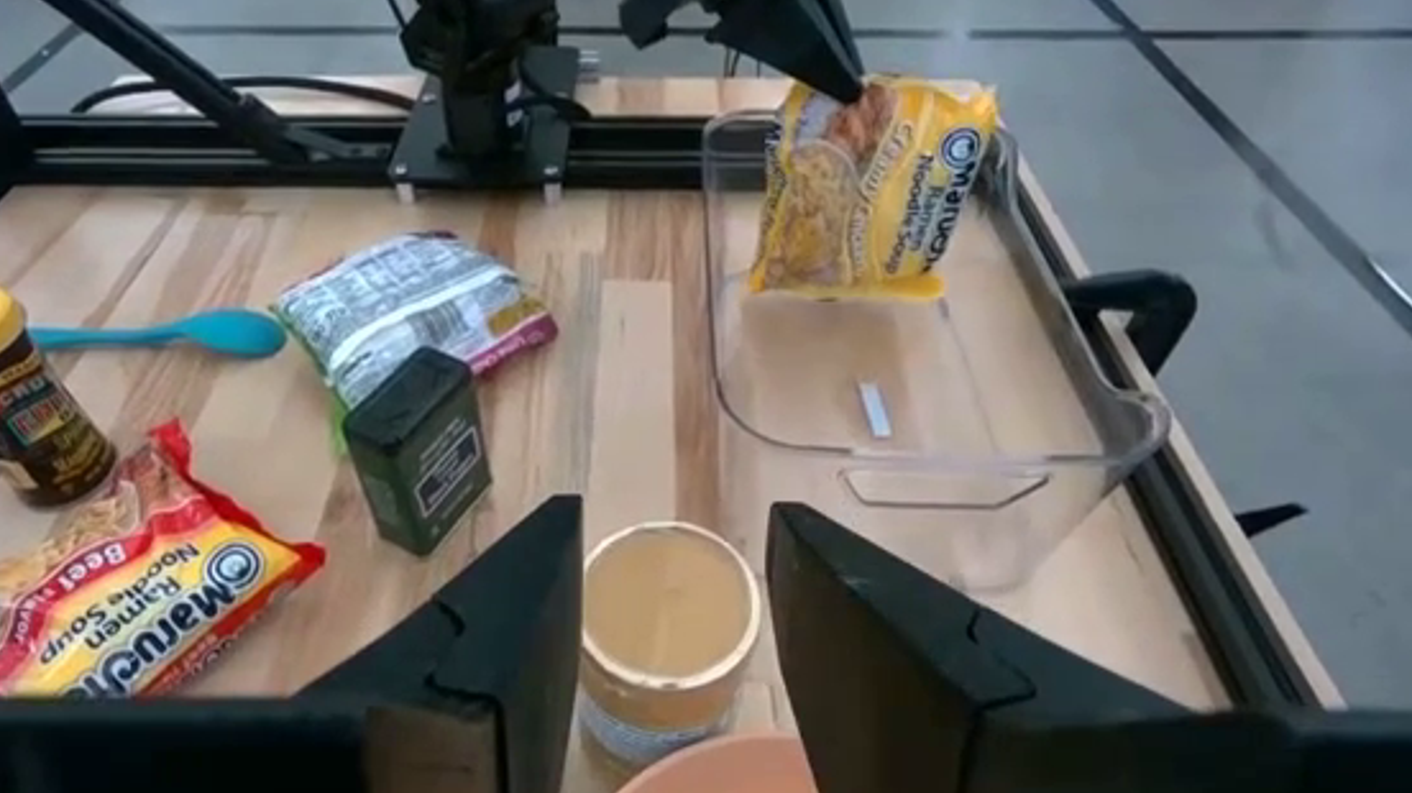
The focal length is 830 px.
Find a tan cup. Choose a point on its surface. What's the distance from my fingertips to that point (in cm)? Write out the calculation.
Where the fingertips would meet: pixel (682, 533), depth ≈ 10.9 cm
Tan cup: pixel (663, 612), depth ≈ 25.4 cm
Forward = object depth - fingertip depth = 25.4 - 10.9 = 14.5 cm
Right of the fingertips ≈ 0.8 cm
Down from the fingertips ≈ 4.9 cm
Distance = √(forward² + right² + down²) = √(14.5² + 0.8² + 4.9²) = 15.3 cm
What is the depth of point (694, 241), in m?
0.57
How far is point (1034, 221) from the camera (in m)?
0.56
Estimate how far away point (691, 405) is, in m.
0.46
